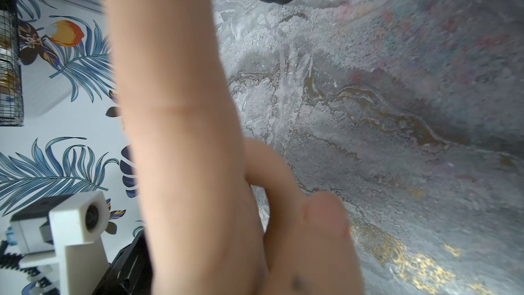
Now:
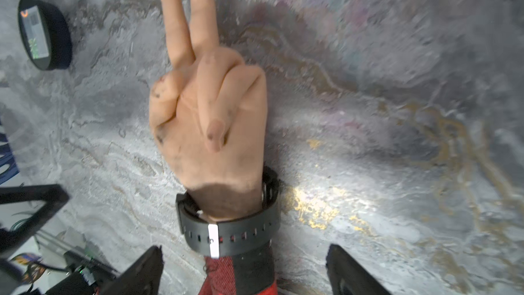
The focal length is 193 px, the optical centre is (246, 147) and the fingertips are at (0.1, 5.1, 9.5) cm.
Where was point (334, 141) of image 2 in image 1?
[443, 193]
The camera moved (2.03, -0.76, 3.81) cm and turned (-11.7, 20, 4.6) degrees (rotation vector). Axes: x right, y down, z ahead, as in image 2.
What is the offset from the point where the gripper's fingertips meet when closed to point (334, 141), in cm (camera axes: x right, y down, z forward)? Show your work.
Same point in image 1: (443, 193)
Lens distortion: small
Corrected for the turn = (443, 193) rotated by (11.7, -20, -4.6) degrees = (337, 137)
Parallax in y = 137 - 141 = -4 px, too small to triangulate
Estimated depth ≈ 14.3 cm
Right of the camera = (x - centre x) · depth / focal length = (334 - 246) · 14.3 / 193 = 6.5 cm
Down from the camera = (y - centre y) · depth / focal length = (141 - 147) · 14.3 / 193 = -0.4 cm
Offset = (right, down, depth) - fingertips = (6.5, -0.4, 14.3) - (0.1, 5.1, 9.5) = (6.4, -5.5, 4.8) cm
Would closing now pinch that exact spot? no
